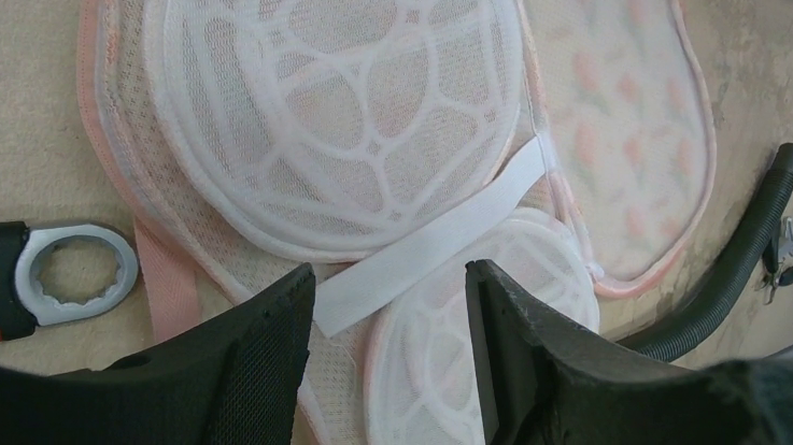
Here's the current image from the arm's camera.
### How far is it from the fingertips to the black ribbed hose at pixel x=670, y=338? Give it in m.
0.272 meters

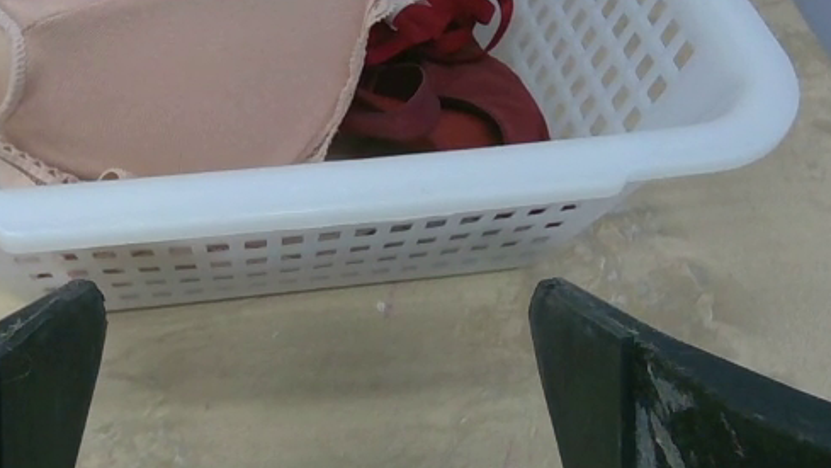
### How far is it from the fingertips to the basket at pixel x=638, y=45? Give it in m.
0.156 meters

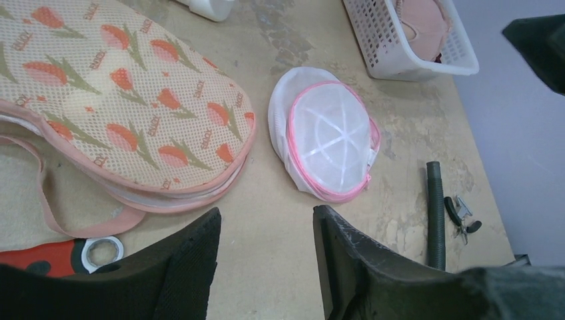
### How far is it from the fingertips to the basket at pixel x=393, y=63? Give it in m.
0.430 meters

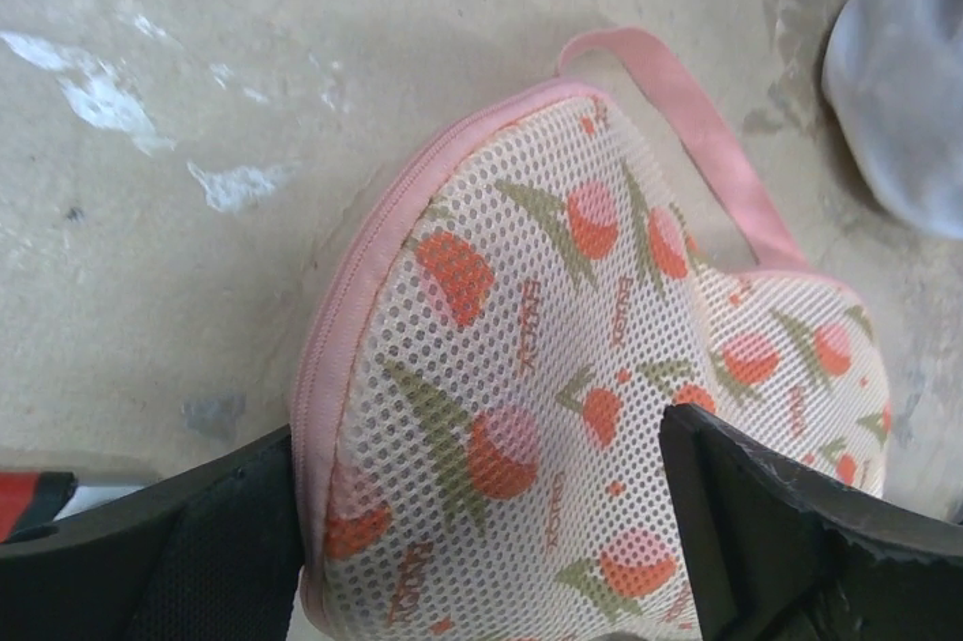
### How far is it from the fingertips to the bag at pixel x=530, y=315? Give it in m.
0.027 meters

